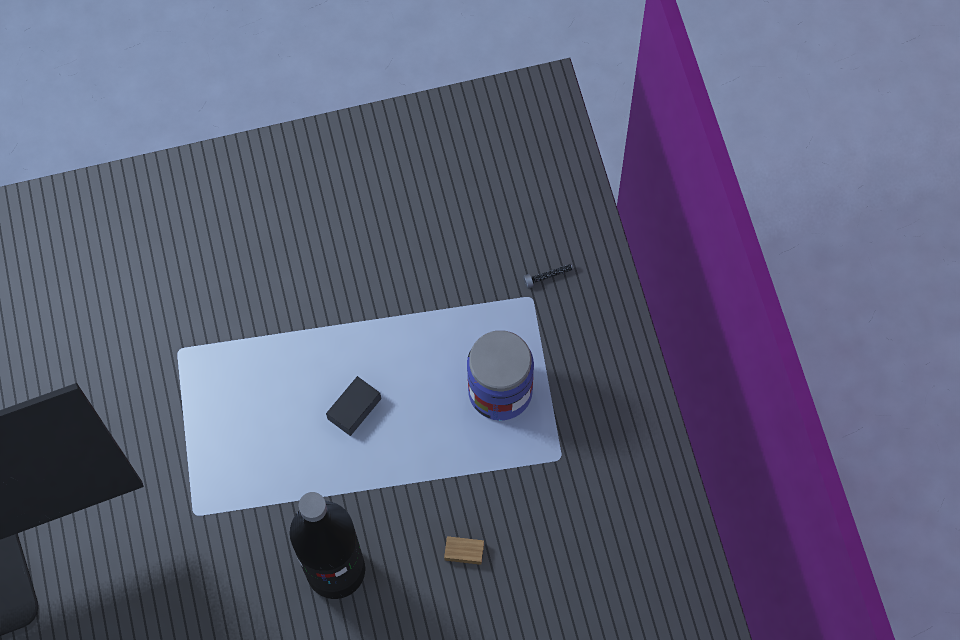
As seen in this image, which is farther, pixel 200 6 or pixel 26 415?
pixel 200 6

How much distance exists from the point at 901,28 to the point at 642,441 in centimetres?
162.3

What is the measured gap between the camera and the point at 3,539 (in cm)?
224.3

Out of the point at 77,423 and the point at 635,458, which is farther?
the point at 635,458

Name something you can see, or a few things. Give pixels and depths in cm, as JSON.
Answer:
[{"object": "bolt", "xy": [545, 275], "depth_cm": 237.0}, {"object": "block", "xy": [464, 550], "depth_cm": 222.6}]

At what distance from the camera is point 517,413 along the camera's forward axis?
2.293 metres

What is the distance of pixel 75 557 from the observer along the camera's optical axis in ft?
7.361

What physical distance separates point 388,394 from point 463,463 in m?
0.138

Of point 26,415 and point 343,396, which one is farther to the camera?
point 343,396

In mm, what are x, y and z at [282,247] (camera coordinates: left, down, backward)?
(271, -100, -2403)

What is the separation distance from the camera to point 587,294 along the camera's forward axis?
237.2 centimetres

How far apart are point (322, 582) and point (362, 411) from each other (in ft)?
0.826

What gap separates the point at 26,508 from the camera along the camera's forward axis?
2.075 metres

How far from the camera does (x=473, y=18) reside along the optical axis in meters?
3.595

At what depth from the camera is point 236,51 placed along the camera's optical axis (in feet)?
11.721

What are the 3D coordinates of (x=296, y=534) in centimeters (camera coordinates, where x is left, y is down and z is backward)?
(21.4, 25.0, -203.8)

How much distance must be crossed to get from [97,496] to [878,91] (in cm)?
200.1

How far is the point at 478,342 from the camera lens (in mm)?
2215
